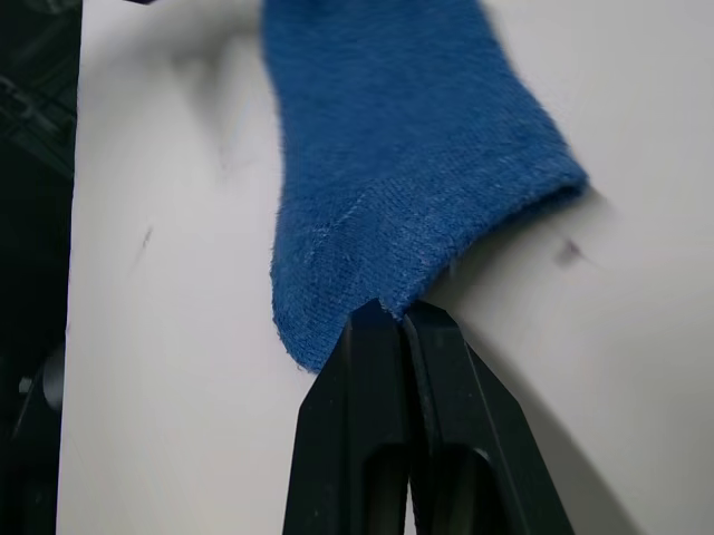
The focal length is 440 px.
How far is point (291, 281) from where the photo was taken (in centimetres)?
12.1

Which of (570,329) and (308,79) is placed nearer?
(570,329)

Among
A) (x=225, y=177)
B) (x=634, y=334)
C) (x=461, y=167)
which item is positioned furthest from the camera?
(x=225, y=177)

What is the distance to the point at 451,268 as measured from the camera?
0.103 meters

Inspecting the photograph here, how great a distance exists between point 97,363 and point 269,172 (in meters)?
0.092

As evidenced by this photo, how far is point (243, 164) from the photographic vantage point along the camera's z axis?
0.546ft

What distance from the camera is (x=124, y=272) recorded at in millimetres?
172

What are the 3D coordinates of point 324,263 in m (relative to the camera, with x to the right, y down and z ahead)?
(-0.008, -0.001, 0.116)

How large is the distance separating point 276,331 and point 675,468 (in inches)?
3.71

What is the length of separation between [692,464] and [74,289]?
208 mm

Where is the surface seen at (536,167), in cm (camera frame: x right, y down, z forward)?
(4.2, -2.3, 10.2)

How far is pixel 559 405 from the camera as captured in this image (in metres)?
0.087

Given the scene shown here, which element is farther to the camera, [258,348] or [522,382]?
[258,348]

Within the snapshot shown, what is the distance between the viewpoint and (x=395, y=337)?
7.7 centimetres

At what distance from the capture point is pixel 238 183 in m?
0.163

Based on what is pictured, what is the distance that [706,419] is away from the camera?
0.251ft

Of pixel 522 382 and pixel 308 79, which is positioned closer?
pixel 522 382

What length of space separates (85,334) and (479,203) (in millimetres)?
152

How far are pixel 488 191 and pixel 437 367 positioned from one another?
50 mm

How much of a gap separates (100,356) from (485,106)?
0.153m

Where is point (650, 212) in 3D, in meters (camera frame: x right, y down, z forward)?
(0.065, -0.012, 0.095)

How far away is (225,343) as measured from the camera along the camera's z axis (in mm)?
132

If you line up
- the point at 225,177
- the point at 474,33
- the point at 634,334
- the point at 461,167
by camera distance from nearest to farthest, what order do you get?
1. the point at 634,334
2. the point at 461,167
3. the point at 474,33
4. the point at 225,177
